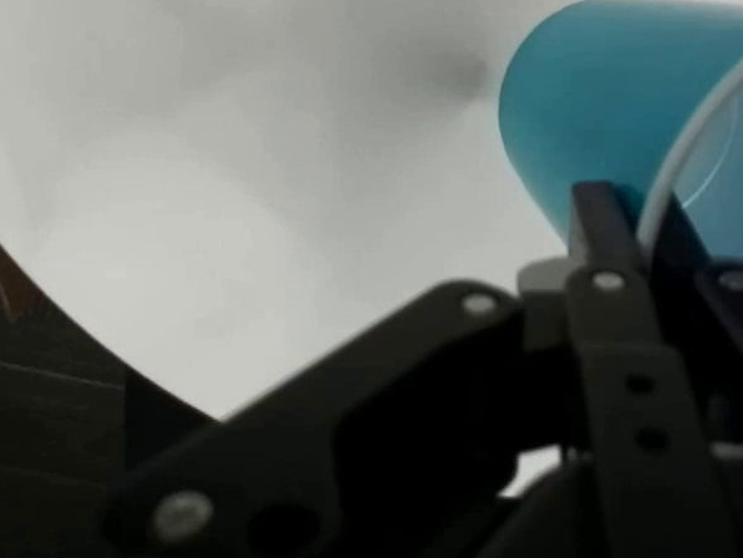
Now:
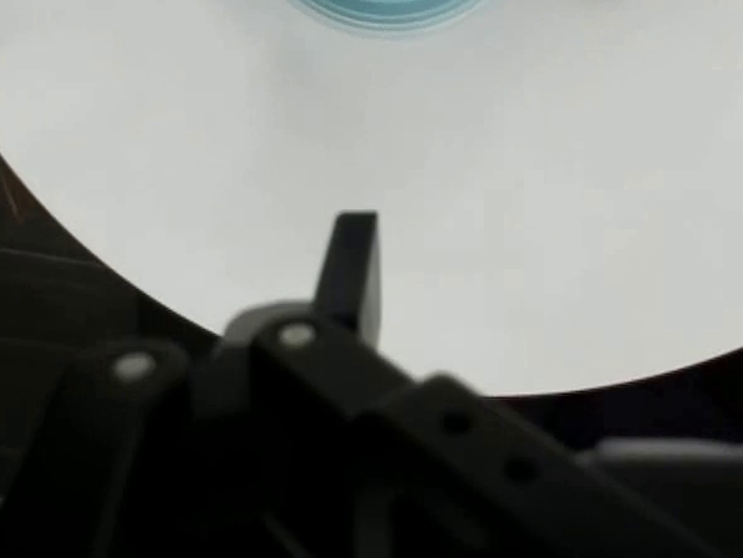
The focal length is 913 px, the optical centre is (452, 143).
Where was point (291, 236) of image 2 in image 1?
[275, 273]
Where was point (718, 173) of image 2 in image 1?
out of view
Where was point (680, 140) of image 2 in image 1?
hidden
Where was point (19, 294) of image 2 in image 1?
[12, 413]
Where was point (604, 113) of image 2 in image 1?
hidden
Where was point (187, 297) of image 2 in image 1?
[151, 348]
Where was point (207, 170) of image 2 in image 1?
[178, 186]
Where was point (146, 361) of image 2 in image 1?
on the gripper
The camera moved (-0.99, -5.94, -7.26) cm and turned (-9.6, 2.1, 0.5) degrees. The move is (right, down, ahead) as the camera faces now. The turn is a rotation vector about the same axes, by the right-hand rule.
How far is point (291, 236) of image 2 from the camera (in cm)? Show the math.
In image 1: (275, 273)
Lens distortion: small
With the camera's turn undone = (275, 273) rotated by (9.6, -2.1, -0.5) degrees = (242, 121)
Disparity in y = 121 − 236 = -115 px
Pixels from centre = 121 − 143 = -22 px
Depth = (focal length × move down − pixels from centre × move ahead) / disparity = (913 × (-5.94) − (-22) × (-7.26)) / (-115) = (-5423.22 − 159.72) / (-115) = -5582.94 / (-115) = 48.5 cm
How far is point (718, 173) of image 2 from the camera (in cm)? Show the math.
In image 1: out of view, so can't triangulate
Depth ≈ 51.0 cm
